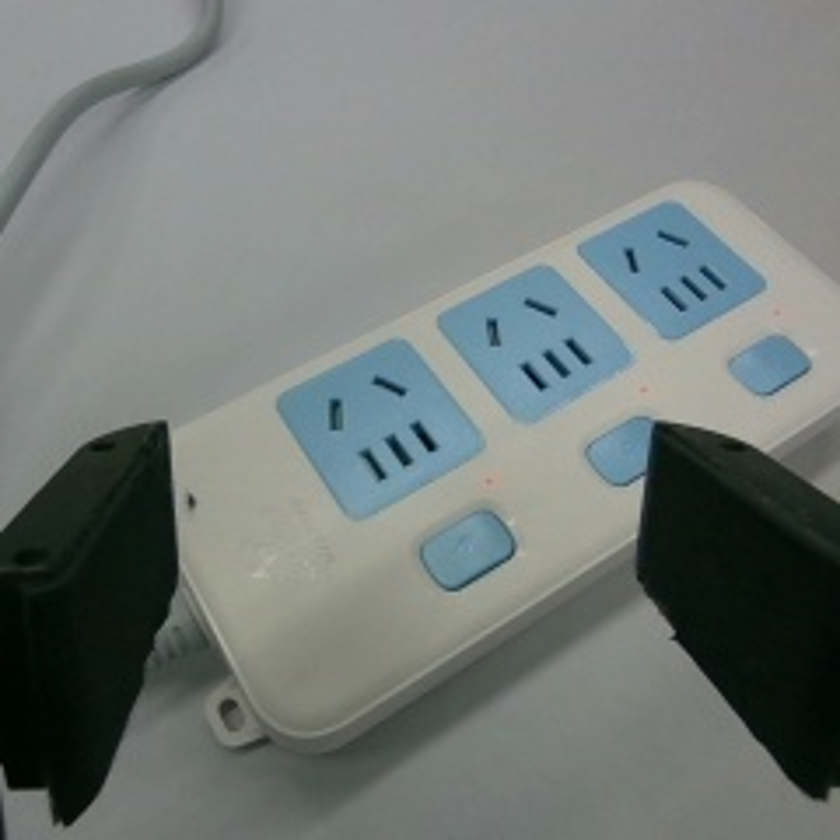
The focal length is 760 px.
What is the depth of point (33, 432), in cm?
19.8
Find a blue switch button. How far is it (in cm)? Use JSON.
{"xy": [470, 547], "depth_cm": 15.1}
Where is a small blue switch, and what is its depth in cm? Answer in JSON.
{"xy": [621, 449], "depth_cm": 16.2}
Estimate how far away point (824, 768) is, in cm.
7.1
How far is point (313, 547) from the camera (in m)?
0.15
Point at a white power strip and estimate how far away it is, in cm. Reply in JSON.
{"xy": [407, 484], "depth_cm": 15.8}
